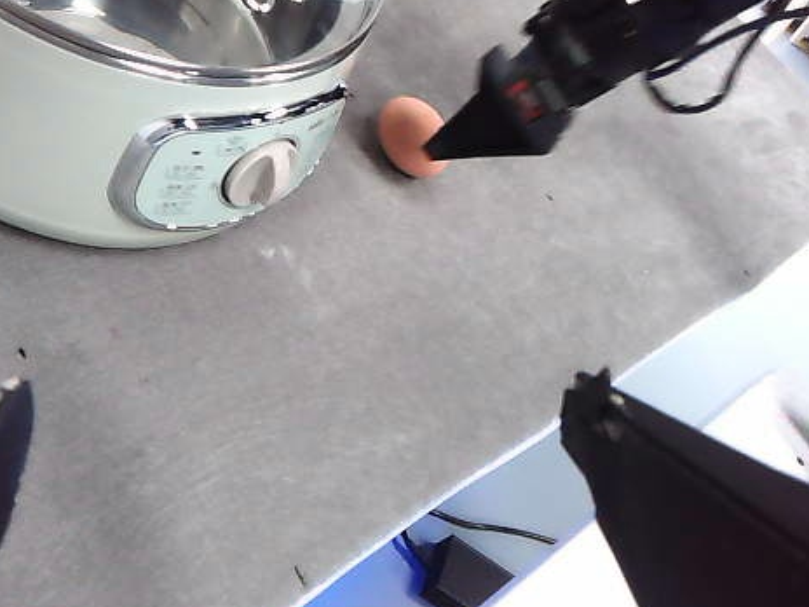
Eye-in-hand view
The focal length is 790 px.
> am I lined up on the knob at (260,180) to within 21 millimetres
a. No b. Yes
a
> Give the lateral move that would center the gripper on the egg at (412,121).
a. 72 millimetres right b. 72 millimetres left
a
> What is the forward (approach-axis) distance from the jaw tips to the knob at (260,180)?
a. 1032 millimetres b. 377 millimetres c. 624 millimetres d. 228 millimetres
d
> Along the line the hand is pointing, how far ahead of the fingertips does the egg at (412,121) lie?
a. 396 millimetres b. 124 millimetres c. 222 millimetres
a
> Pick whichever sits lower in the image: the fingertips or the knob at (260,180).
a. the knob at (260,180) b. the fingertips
b
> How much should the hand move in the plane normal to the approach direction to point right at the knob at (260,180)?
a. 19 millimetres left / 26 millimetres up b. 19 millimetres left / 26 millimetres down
b
